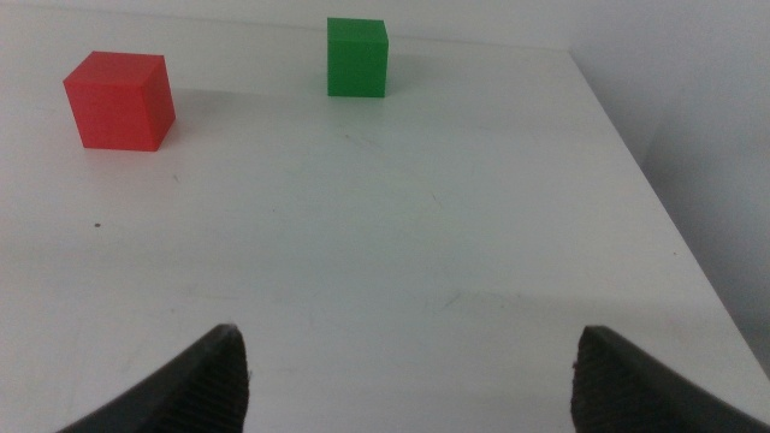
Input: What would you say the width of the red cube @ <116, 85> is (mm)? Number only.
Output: 70
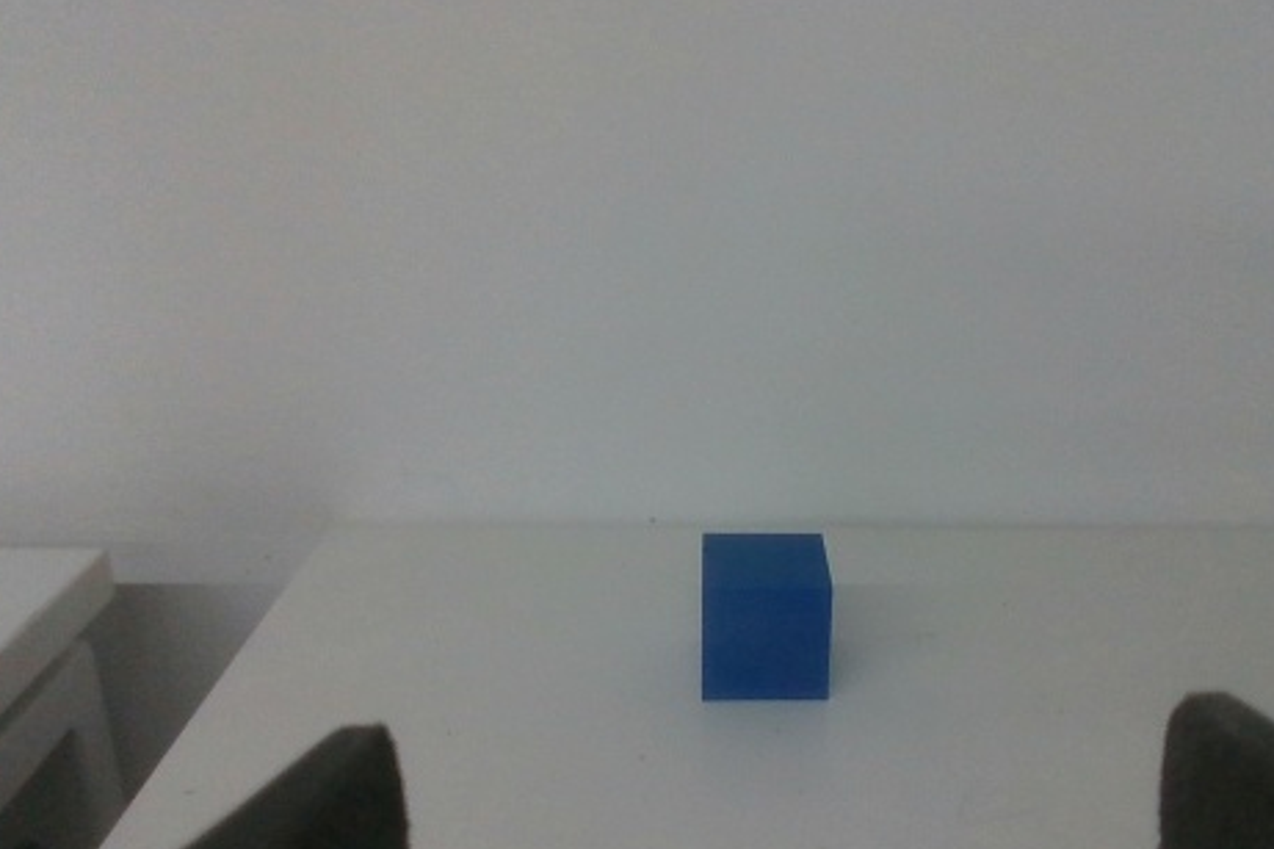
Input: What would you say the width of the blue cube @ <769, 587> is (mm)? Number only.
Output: 49
